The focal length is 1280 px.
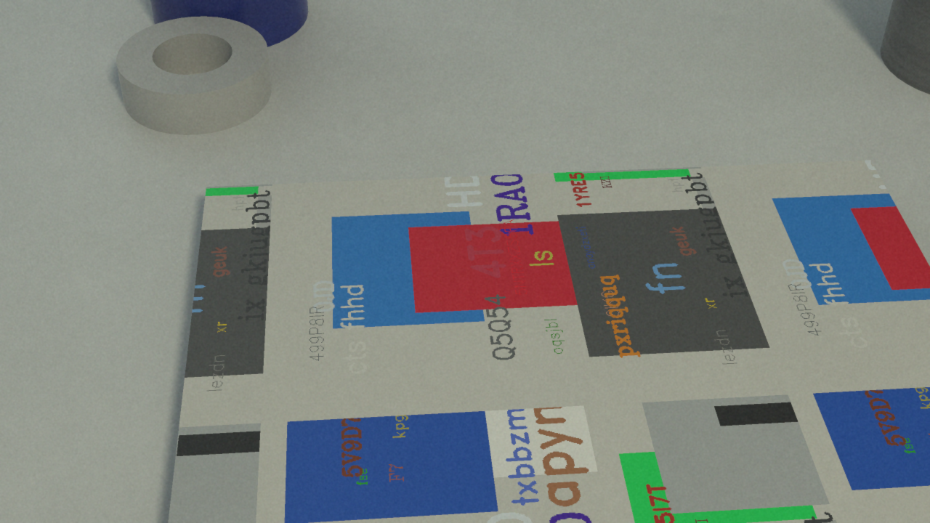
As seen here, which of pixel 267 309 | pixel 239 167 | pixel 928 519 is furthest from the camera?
pixel 239 167

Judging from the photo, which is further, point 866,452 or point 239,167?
point 239,167

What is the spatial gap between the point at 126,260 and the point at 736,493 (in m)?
0.226

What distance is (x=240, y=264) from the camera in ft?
1.393

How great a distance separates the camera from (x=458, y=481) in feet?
1.165

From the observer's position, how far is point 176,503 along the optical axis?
348 millimetres

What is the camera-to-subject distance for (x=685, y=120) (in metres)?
0.521

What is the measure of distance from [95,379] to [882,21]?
1.264 ft

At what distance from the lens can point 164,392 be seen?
0.401 m

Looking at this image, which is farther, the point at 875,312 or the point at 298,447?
the point at 875,312

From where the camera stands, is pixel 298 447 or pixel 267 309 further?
pixel 267 309

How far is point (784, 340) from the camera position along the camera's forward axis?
0.400 m

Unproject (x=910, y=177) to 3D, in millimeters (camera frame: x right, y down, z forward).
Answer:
(172, -32, 493)

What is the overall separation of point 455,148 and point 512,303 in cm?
11.1

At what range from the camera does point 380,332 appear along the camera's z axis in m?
0.400

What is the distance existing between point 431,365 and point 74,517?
0.112 meters

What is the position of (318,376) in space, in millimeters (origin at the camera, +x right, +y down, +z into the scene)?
(-44, 35, 385)

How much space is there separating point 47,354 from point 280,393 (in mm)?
87

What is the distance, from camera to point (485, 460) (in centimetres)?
36.1

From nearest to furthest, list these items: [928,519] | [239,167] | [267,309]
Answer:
[928,519], [267,309], [239,167]

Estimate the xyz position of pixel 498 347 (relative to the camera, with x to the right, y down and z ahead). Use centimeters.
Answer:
(1.0, 2.7, 39.6)

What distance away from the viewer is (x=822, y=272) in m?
0.425

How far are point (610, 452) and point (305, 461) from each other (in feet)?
0.283
